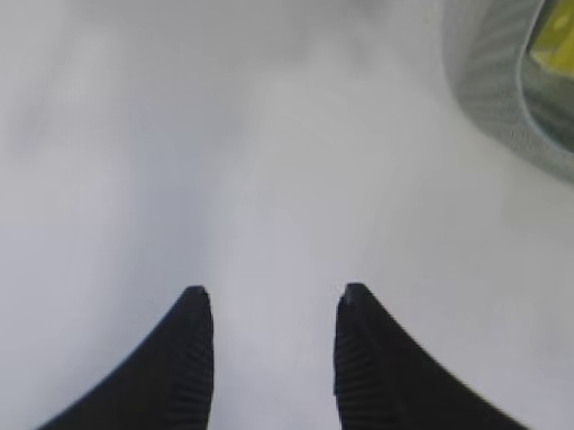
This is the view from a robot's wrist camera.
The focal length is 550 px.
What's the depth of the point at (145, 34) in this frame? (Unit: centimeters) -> 29.2 centimeters
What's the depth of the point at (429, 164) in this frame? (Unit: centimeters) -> 31.5 centimeters
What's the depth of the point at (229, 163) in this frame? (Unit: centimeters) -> 30.4 centimeters
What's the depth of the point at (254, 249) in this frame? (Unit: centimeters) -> 31.1 centimeters
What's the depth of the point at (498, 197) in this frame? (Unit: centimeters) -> 32.0 centimeters
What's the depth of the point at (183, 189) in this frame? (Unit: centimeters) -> 30.3 centimeters
